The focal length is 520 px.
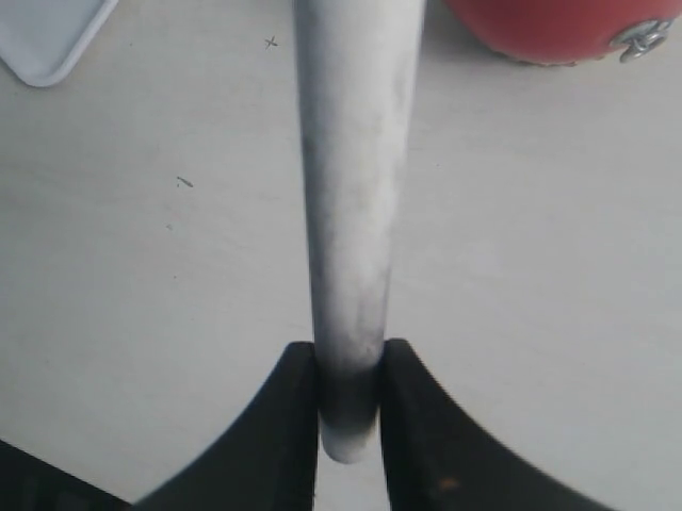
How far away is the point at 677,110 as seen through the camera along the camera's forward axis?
0.862 ft

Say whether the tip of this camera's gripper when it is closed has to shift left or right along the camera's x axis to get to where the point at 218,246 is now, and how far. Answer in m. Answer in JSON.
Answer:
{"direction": "left", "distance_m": 0.079}

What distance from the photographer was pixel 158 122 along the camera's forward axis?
0.359 metres

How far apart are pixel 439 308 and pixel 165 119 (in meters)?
0.220

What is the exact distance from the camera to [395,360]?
10.4 cm

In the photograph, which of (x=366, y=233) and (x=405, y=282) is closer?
(x=366, y=233)

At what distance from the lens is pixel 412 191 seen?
30.2 cm

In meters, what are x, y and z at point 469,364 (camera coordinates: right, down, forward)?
(0.071, 0.071, 0.287)

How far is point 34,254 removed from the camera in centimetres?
38.7

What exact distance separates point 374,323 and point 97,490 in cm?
35.4

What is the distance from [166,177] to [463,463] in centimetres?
32.1

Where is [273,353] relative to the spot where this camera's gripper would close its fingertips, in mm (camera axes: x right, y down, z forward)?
(-42, 40, 204)

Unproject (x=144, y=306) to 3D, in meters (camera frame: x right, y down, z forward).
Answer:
(-0.131, 0.048, 0.355)

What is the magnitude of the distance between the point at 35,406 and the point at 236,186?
0.220 metres

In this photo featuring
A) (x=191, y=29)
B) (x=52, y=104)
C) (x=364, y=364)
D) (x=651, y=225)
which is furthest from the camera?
(x=52, y=104)

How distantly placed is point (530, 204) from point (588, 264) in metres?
0.042

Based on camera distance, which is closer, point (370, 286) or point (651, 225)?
point (370, 286)

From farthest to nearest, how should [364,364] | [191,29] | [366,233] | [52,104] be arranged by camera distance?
[52,104] → [191,29] → [364,364] → [366,233]

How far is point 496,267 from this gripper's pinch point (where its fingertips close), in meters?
0.186

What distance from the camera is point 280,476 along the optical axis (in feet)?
0.224

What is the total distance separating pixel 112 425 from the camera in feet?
1.176

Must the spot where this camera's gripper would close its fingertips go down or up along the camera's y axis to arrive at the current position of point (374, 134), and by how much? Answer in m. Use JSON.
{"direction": "up", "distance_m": 0.047}

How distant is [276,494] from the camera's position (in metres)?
0.064

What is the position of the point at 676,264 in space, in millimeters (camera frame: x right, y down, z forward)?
(165, 14, 260)

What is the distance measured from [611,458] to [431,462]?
0.243 m

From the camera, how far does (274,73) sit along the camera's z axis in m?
0.334

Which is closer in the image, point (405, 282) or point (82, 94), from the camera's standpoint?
point (405, 282)
